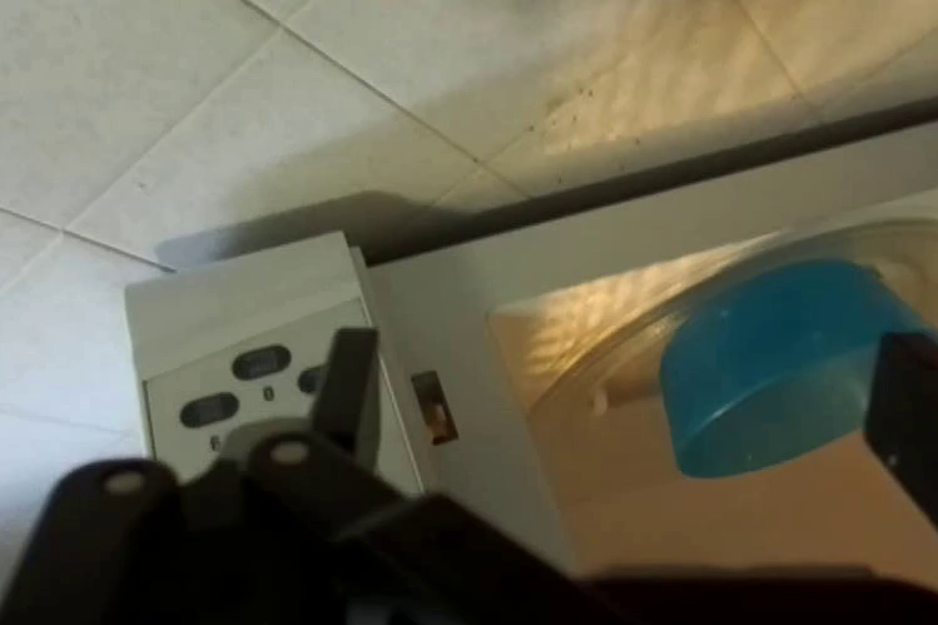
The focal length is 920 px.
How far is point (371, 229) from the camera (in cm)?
36.1
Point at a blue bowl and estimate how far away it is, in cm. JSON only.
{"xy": [767, 361], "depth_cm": 33.9}
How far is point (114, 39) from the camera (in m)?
0.255
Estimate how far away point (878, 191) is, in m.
0.367
